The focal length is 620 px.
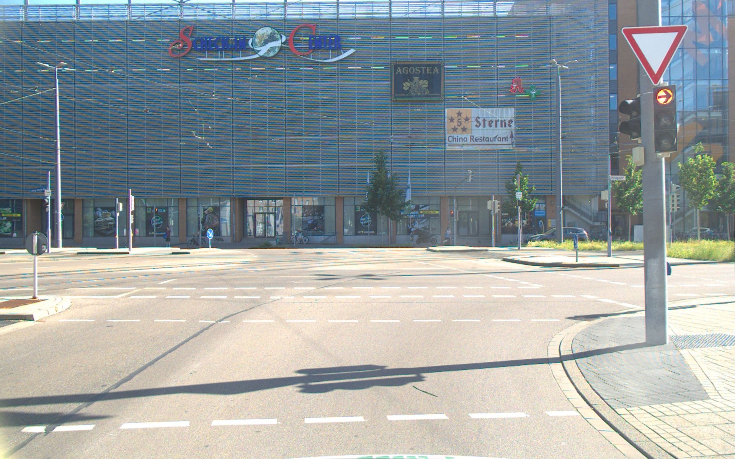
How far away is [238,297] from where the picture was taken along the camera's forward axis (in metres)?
12.8

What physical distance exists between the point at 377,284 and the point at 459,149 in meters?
48.3

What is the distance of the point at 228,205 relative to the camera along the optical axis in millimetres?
63436

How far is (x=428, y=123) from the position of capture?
205 ft

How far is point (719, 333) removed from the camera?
8504 millimetres

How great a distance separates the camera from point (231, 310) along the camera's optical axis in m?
11.0

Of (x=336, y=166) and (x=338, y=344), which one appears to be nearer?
(x=338, y=344)

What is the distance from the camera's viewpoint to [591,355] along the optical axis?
7497 millimetres

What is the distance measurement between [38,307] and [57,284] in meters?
6.21

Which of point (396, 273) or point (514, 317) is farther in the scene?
point (396, 273)

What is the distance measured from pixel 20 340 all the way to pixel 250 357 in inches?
127

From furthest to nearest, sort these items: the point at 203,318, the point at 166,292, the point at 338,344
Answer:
the point at 166,292 → the point at 203,318 → the point at 338,344

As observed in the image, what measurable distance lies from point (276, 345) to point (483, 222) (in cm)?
5866

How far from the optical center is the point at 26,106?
2486 inches

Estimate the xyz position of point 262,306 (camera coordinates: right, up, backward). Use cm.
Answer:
(-208, -144, -1159)

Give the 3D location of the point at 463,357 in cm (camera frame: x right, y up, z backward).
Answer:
(108, -151, -746)

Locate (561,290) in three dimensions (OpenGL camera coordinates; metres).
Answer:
(4.46, -1.46, -14.62)

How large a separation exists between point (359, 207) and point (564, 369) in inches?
2225

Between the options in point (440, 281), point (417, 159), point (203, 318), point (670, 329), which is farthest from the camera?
point (417, 159)

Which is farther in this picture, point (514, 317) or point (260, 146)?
point (260, 146)

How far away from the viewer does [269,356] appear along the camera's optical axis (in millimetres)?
7328

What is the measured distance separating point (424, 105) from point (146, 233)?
31112 mm

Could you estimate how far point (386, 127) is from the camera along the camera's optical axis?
6257 cm
